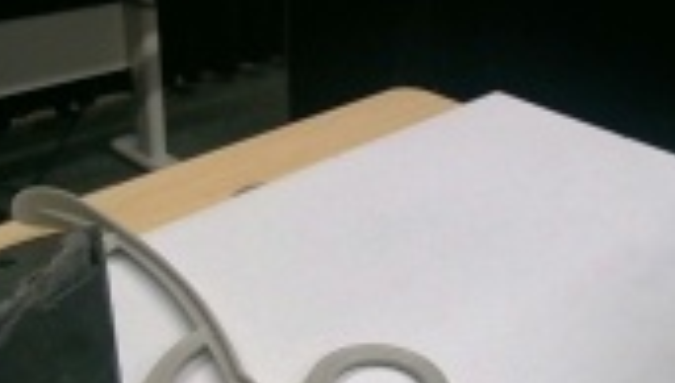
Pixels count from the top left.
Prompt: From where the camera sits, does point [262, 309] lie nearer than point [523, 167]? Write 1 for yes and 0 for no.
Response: 1

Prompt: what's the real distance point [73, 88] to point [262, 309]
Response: Approximately 2075 millimeters

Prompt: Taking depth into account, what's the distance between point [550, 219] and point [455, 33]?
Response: Approximately 854 millimeters

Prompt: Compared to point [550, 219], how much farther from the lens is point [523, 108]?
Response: Approximately 170 millimeters

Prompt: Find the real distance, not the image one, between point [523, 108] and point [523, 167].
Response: Approximately 119 millimeters

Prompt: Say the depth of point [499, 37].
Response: Approximately 1284 millimeters

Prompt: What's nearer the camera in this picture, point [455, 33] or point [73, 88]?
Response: Point [455, 33]

